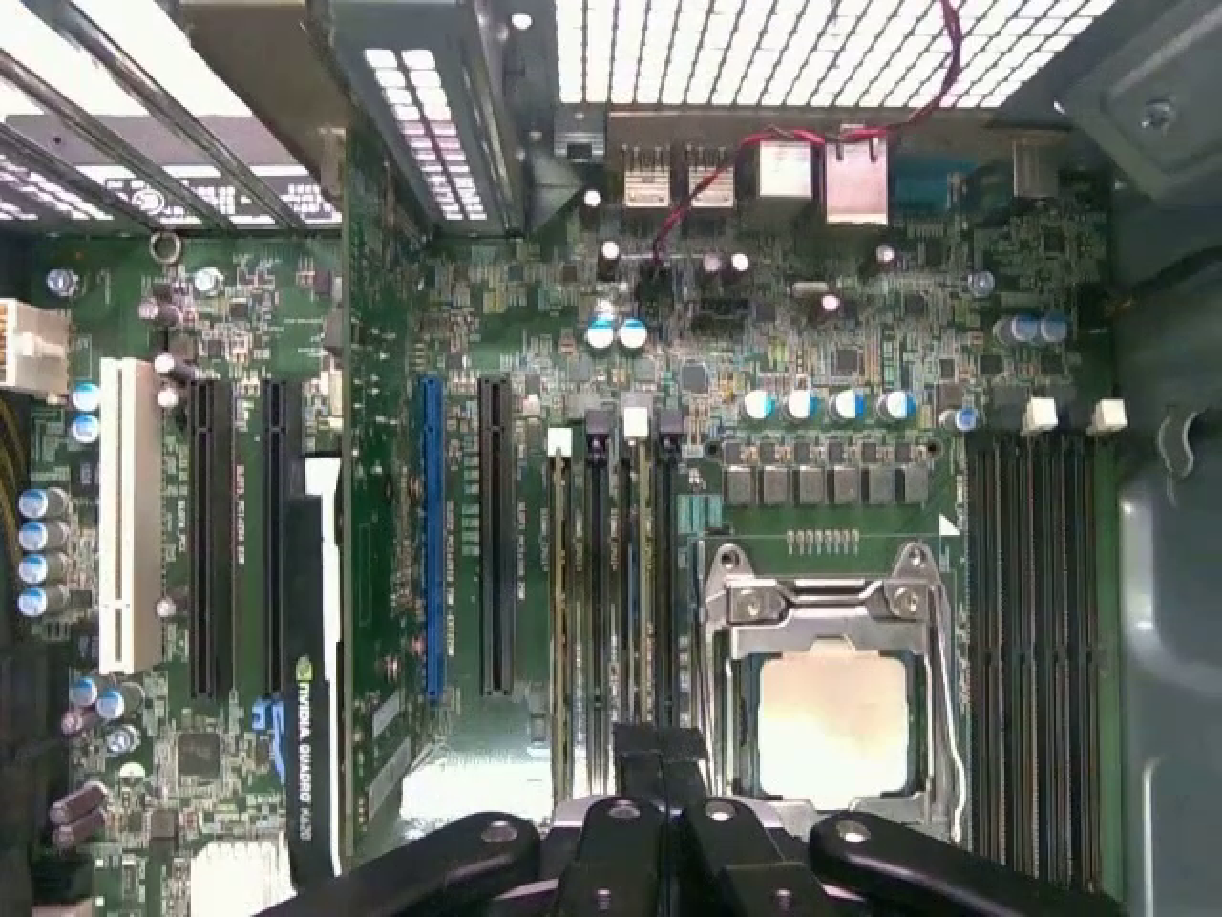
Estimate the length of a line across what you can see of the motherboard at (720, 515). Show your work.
True size ≈ 30.5 cm
Opposite edges: (67, 531), (1105, 506)
Size in the image = √((1105 − 67)² + (531 − 506)²) = 1038 px
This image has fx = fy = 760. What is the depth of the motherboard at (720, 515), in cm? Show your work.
Distance from the camera = focal length × true size / size in the image = 760 × 30.5 / 1038 = 22.3 cm
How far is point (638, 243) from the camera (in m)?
0.221
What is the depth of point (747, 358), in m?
0.224
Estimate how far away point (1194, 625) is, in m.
0.206
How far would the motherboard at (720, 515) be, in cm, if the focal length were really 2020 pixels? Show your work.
Distance from the camera = focal length × true size / size in the image = 2020 × 30.5 / 1038 = 59.4 cm
